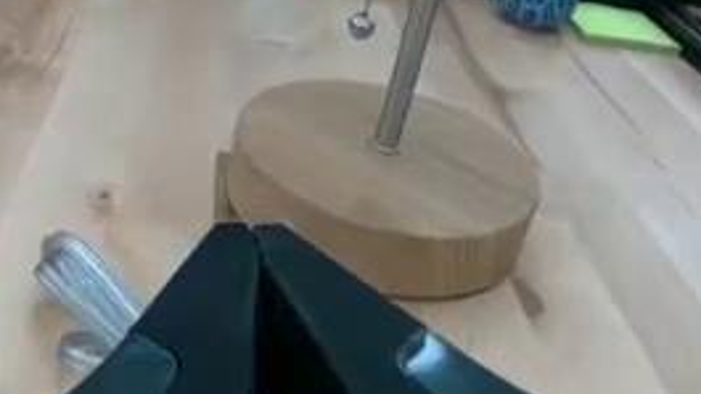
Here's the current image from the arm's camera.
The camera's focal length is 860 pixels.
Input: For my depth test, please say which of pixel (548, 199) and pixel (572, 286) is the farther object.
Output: Pixel (548, 199)
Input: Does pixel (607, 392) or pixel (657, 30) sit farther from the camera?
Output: Pixel (657, 30)
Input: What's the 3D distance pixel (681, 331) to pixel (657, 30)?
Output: Approx. 40 cm
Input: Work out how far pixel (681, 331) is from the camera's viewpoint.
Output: Approx. 40 cm
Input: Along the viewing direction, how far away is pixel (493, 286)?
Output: Approx. 39 cm
